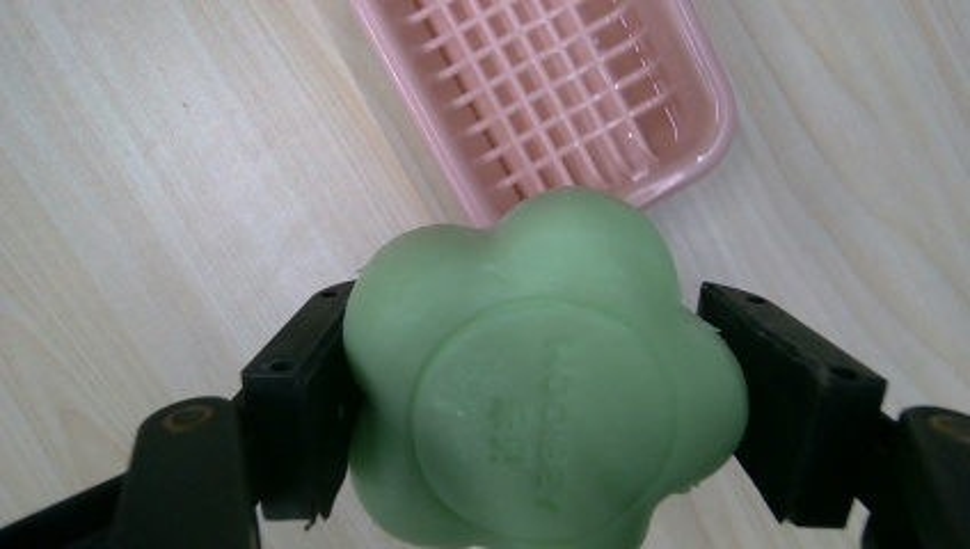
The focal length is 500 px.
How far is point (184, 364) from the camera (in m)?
0.183
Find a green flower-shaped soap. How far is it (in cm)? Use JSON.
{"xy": [543, 374], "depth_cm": 6.6}
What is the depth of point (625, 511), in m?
0.068
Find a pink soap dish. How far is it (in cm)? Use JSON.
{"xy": [550, 97], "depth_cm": 15.8}
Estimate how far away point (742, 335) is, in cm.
8.1
